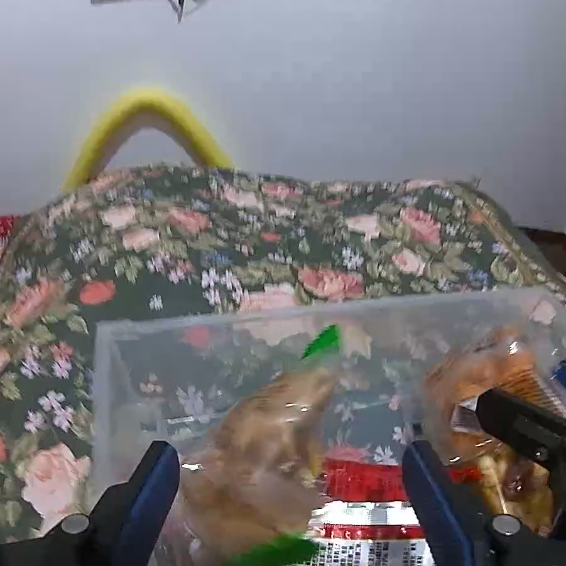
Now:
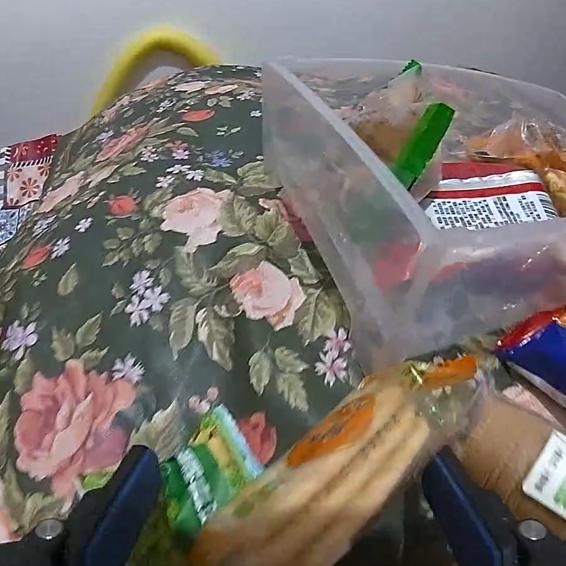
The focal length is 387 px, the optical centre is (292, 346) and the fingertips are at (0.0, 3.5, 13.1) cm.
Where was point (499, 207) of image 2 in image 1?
[373, 559]
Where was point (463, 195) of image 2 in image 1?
[335, 532]
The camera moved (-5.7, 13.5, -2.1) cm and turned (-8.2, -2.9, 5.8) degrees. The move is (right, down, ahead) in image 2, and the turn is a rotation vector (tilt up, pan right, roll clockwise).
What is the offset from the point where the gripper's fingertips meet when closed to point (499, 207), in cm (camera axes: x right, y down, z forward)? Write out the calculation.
In image 1: (373, 559)
Lens distortion: too large to triangulate
Estimated depth ≈ 16.6 cm
Right of the camera ≈ 10.4 cm
Down from the camera ≈ -7.0 cm
From the fingertips = (right, down, depth) − fingertips = (10.4, -7.0, 16.6) − (0.0, 3.5, 13.1) = (10.4, -10.5, 3.5) cm
Between the fingers? no
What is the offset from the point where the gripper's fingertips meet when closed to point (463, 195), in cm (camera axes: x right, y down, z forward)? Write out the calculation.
In image 1: (335, 532)
Lens distortion: too large to triangulate
Estimated depth ≈ 17.4 cm
Right of the camera ≈ 8.8 cm
Down from the camera ≈ -7.8 cm
From the fingertips = (right, down, depth) − fingertips = (8.8, -7.8, 17.4) − (0.0, 3.5, 13.1) = (8.8, -11.3, 4.3) cm
Between the fingers? no
